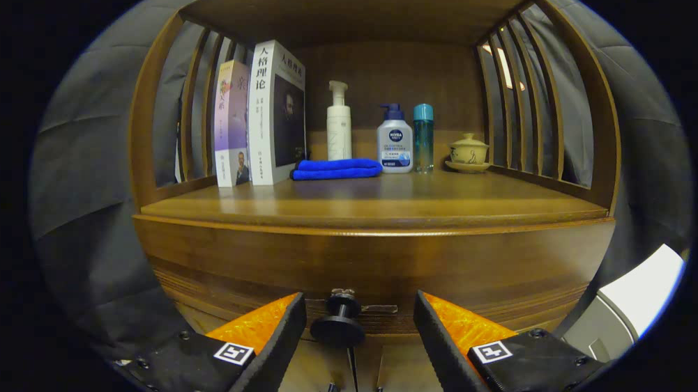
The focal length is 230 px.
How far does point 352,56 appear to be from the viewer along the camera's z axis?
44.5 centimetres

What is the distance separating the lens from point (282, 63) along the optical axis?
0.31 m

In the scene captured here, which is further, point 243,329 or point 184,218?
point 184,218

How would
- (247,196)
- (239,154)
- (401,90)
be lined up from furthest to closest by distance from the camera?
(401,90)
(239,154)
(247,196)

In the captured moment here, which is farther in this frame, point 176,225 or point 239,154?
point 239,154

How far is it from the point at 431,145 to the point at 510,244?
0.29m

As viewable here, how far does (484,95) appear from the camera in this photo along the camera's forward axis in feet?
1.34

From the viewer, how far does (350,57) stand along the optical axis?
17.61 inches

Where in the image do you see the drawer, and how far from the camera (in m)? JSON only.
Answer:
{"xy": [504, 274], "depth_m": 0.128}

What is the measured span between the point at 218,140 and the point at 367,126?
31.0 cm

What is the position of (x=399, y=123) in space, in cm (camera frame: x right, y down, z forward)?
(8.3, -14.0, 35.9)

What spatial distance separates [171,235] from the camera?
165 mm

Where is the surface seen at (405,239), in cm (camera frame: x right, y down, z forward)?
(3.4, 3.0, 13.2)

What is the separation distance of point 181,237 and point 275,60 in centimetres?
30.8

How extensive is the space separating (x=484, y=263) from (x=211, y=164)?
16.28 inches

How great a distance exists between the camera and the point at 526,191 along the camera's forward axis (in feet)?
0.67

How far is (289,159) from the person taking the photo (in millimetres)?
375

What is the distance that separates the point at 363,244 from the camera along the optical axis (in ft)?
0.45
